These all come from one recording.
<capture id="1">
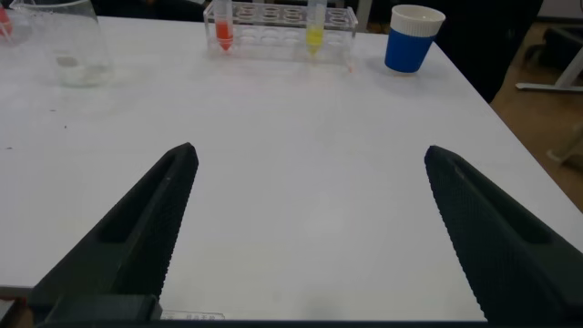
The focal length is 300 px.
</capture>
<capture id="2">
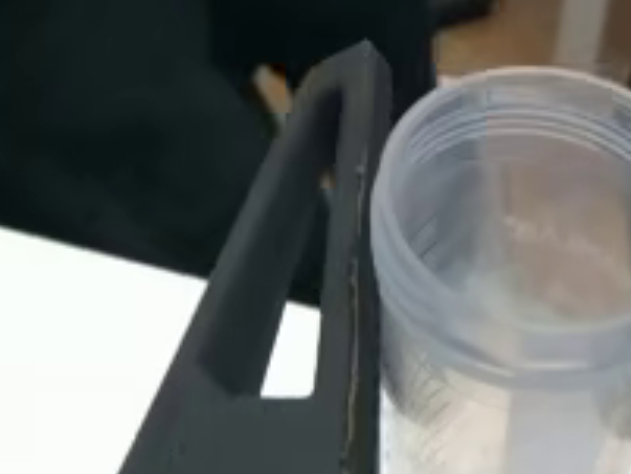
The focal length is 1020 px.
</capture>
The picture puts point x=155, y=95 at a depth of 80.7 cm.
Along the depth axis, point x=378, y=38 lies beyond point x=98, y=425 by 74.4 cm.
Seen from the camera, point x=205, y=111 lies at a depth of 82.2 cm.
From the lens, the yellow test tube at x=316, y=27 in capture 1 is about 46.0 cm away.
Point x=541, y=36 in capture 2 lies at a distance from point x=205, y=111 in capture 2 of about 127.9 cm.
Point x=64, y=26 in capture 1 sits 36.3 cm from the camera.
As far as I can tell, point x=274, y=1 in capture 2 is 106.4 cm from the camera.
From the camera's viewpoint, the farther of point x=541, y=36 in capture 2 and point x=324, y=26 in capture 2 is point x=541, y=36 in capture 2.
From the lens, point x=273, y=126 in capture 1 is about 37.1 cm away.
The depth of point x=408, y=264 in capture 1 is 24.7 cm.
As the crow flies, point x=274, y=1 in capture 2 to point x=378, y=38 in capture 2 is 13.4 cm.
